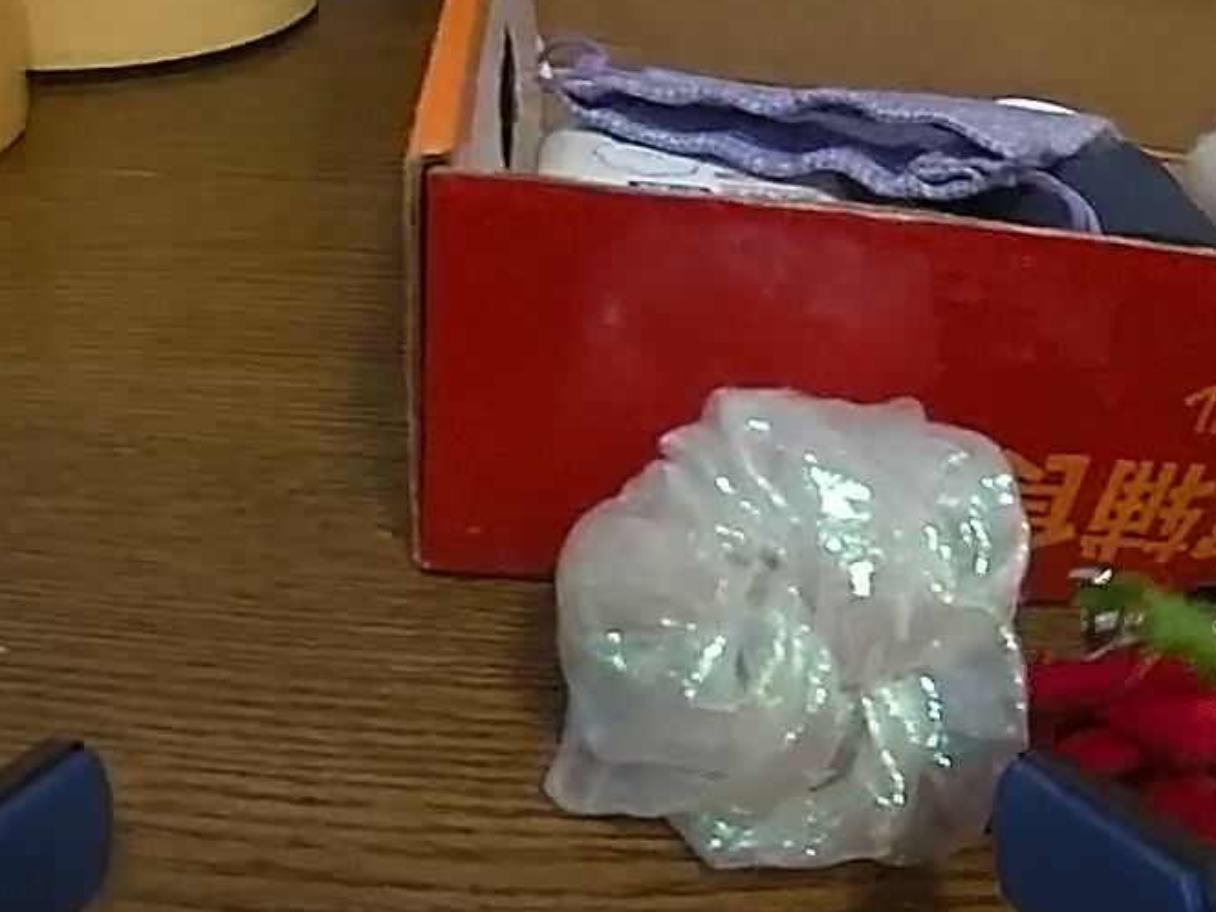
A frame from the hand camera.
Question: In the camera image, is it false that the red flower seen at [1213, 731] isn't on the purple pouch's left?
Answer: No

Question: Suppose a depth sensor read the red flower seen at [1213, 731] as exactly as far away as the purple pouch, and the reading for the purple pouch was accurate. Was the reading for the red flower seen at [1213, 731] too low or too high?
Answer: Too high

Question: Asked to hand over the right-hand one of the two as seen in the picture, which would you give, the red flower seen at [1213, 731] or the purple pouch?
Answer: The red flower

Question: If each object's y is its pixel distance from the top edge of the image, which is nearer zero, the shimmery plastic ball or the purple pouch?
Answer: The purple pouch

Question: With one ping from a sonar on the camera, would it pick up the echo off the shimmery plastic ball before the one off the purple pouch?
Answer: Yes

